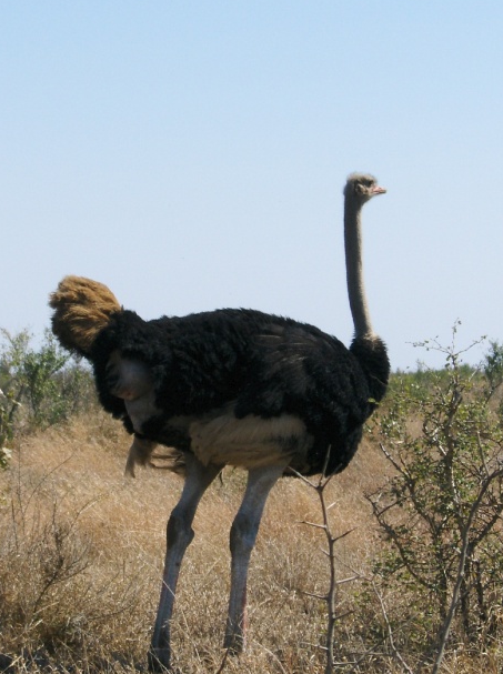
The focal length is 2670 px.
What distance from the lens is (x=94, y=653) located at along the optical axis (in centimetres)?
1027

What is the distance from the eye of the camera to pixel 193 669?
9.33m

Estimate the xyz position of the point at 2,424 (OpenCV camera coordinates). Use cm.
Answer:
(-139, 49, 1494)

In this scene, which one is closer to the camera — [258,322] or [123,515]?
[258,322]

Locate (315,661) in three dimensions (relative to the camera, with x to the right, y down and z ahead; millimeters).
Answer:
(223, 1123, 9229)

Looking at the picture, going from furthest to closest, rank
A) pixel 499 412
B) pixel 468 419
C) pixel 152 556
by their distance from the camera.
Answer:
pixel 499 412
pixel 152 556
pixel 468 419

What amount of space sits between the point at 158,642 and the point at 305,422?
1.09 metres

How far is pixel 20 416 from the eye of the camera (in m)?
27.6

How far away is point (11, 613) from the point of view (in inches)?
421

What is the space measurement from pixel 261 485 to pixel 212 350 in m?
0.80

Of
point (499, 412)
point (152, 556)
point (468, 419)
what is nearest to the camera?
point (468, 419)

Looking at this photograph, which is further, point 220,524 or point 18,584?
point 220,524

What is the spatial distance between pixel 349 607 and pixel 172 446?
105 cm

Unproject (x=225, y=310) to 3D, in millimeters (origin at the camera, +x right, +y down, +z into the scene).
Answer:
(-106, -110, 11058)

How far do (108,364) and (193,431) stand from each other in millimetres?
560

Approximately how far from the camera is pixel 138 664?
33.6 ft

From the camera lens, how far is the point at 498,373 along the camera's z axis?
3434 centimetres

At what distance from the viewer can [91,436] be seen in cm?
2482

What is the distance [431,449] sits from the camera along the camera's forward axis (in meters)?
10.7

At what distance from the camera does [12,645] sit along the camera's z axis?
404 inches

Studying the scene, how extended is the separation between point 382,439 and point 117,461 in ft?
38.4

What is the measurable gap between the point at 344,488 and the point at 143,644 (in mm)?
7733

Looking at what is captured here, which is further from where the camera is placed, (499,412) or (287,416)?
(499,412)
